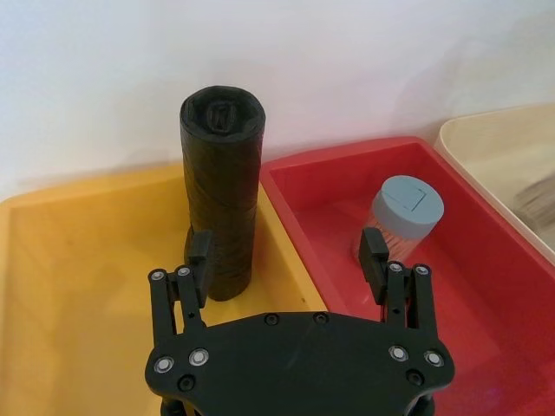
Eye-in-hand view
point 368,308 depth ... 299mm.
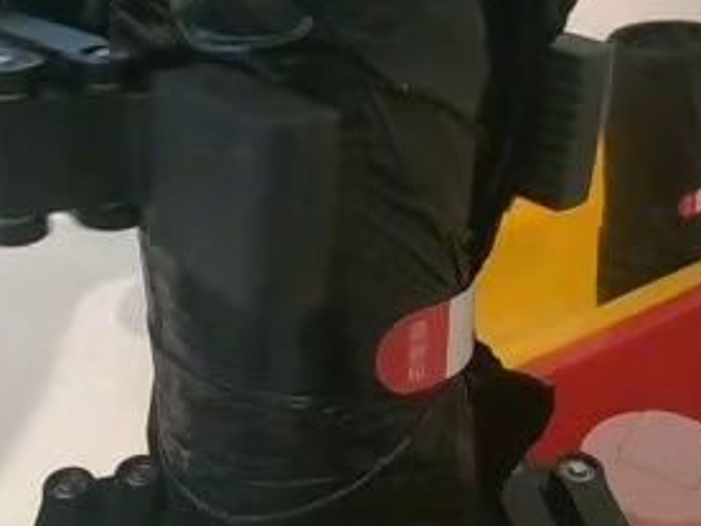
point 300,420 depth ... 121mm.
